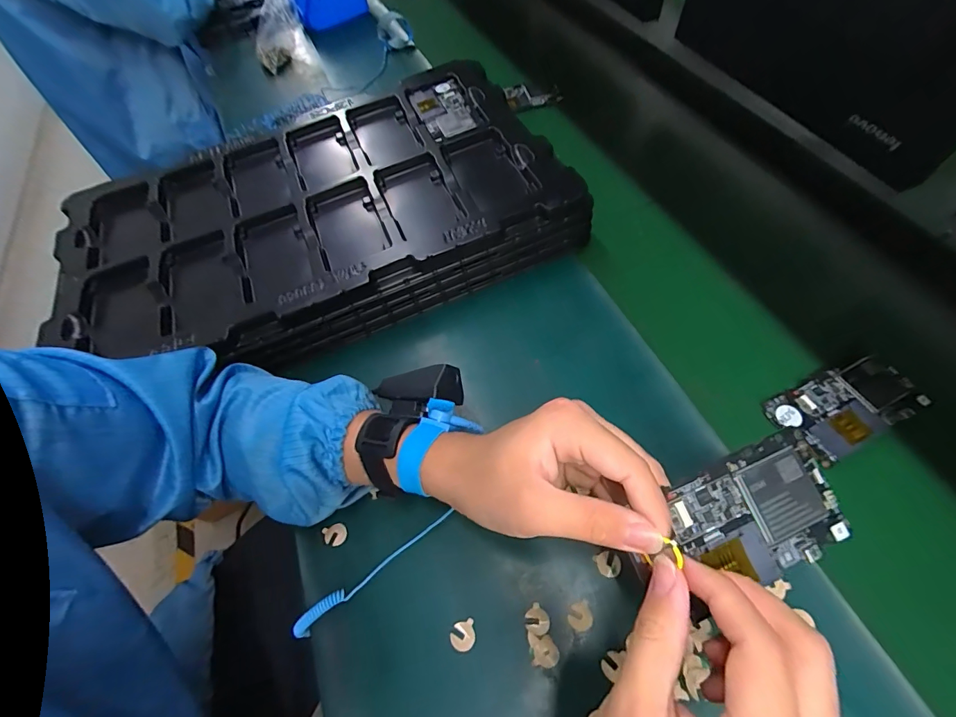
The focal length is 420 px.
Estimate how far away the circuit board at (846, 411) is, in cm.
36.5
